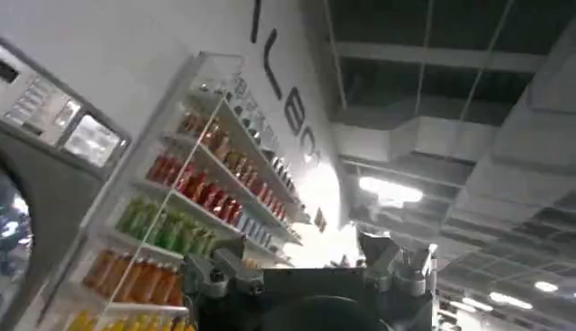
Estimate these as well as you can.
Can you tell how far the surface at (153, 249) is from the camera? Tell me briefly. Estimated at 1.64 m.
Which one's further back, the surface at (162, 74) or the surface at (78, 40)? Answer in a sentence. The surface at (162, 74) is further away.
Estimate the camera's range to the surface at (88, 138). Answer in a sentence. It's about 0.65 m away.
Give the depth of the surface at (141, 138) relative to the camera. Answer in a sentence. The surface at (141, 138) sits about 1.77 m away.
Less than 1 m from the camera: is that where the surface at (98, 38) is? no
